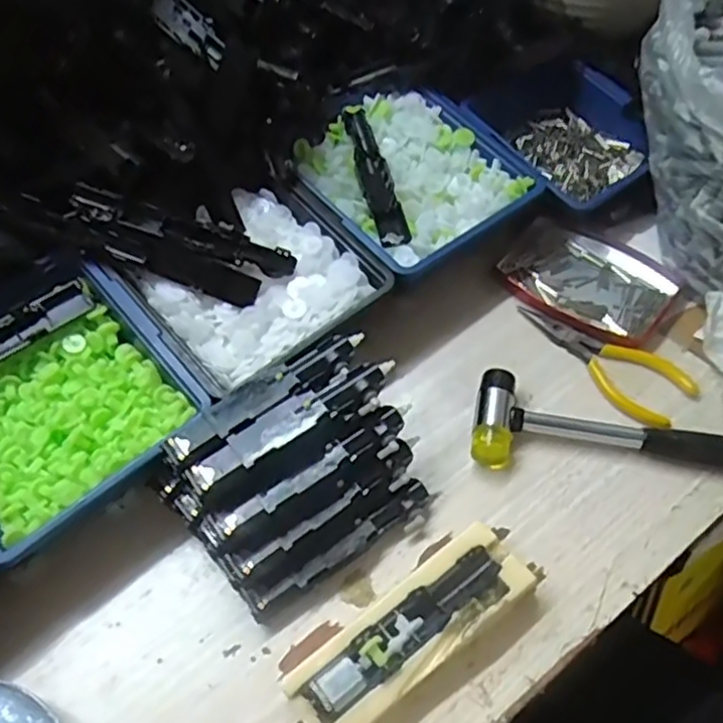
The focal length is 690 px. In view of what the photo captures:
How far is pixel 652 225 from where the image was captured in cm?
54.1

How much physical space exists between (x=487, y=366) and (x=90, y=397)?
262 mm

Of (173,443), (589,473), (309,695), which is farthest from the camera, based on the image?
(589,473)

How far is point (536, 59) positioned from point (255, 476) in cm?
42.1

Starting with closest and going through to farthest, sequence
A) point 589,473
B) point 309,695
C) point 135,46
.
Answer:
1. point 309,695
2. point 589,473
3. point 135,46

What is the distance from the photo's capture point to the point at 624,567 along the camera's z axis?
0.393 m

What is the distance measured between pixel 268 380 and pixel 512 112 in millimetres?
356

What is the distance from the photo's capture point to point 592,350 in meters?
0.479

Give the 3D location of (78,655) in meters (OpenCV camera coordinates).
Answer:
(-0.156, 0.161, 0.381)

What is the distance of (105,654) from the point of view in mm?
382

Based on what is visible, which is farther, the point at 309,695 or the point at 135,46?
the point at 135,46

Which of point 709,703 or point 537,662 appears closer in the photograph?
point 537,662

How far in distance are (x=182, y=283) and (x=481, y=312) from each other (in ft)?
0.707

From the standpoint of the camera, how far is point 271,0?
483 millimetres

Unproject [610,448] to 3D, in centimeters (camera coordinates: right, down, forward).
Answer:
(15.5, 5.4, 43.1)

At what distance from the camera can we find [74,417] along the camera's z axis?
0.419 metres

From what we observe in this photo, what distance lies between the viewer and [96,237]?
45.4 cm

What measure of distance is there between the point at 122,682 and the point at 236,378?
0.593ft

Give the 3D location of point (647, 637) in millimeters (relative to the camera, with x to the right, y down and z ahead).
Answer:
(207, 199, 500)

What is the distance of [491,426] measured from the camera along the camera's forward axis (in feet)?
1.404

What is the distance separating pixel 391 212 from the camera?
499 mm

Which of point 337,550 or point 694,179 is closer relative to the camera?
point 337,550

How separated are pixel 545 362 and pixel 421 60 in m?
0.255
